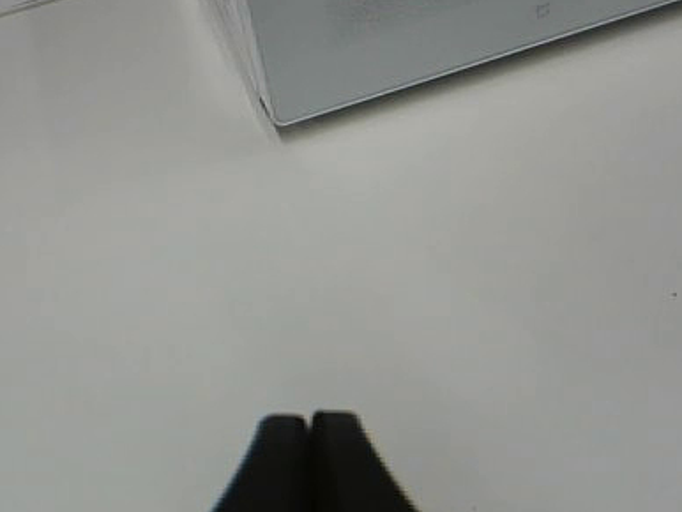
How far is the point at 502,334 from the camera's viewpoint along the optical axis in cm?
43.4

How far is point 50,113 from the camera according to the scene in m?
0.605

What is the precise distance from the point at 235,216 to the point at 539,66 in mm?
219

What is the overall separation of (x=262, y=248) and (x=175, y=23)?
25.2 cm

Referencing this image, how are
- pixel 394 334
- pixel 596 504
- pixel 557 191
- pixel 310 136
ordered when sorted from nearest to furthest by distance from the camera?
pixel 596 504
pixel 394 334
pixel 557 191
pixel 310 136

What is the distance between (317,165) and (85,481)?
230mm

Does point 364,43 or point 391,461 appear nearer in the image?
point 391,461

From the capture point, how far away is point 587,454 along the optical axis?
0.387 metres

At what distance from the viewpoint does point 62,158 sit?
1.874 feet

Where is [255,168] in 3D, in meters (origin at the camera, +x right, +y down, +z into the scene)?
(-0.053, -0.054, 0.539)

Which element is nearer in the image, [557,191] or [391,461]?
[391,461]

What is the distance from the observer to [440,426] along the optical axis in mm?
405

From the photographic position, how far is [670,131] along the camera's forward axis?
0.509 meters

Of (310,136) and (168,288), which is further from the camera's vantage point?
(310,136)

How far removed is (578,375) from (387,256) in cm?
12.0

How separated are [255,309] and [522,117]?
204 mm

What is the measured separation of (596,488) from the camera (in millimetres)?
377

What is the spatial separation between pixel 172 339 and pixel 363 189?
0.143m

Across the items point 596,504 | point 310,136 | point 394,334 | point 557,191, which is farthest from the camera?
point 310,136

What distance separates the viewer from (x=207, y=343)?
45.4cm

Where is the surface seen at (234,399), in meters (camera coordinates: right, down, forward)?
(-0.053, 0.071, 0.429)

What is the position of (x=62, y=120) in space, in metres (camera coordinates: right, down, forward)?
(-0.193, -0.094, 0.597)

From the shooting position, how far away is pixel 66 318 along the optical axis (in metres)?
0.479
